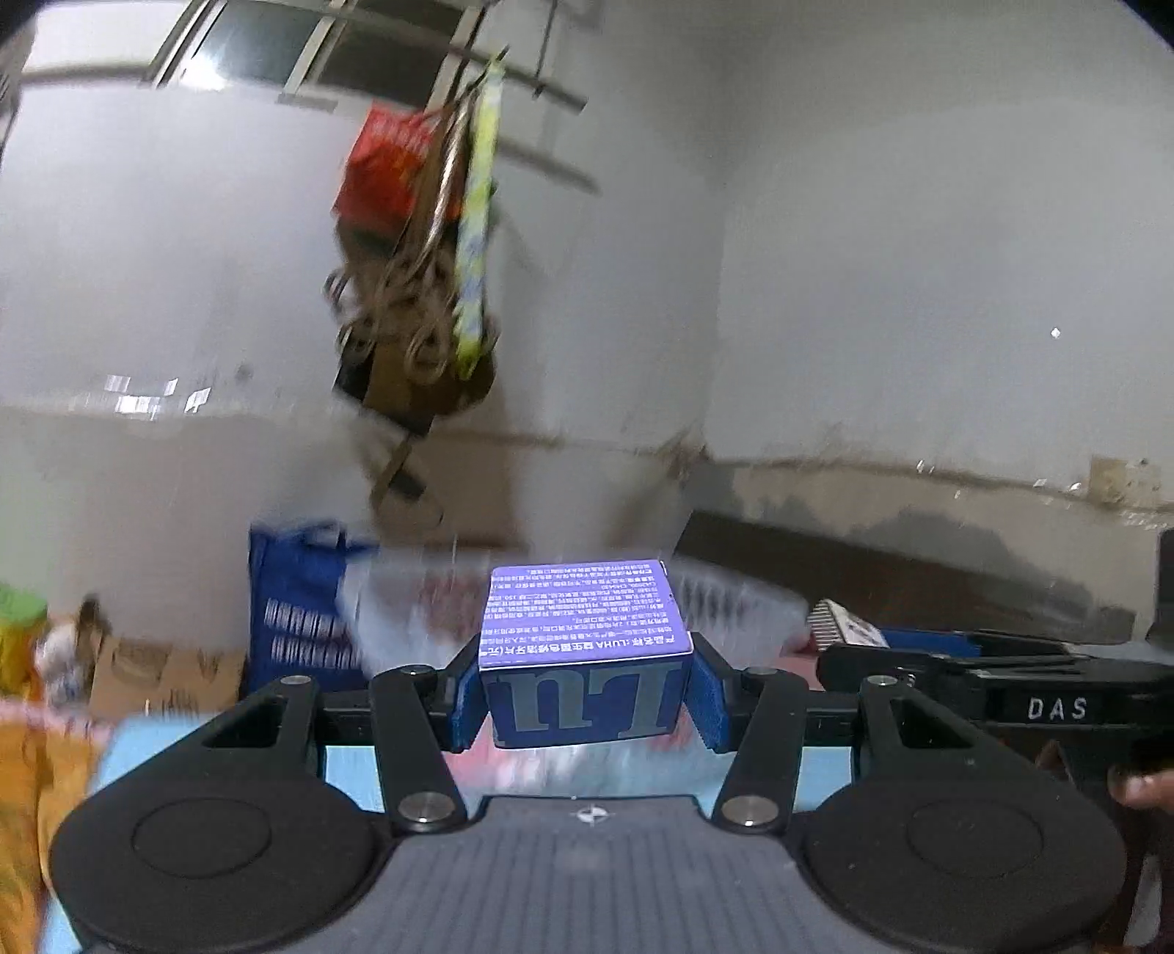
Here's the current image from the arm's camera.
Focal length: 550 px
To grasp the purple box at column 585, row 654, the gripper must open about 5.2 cm.
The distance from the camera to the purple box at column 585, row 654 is 13.1 cm.
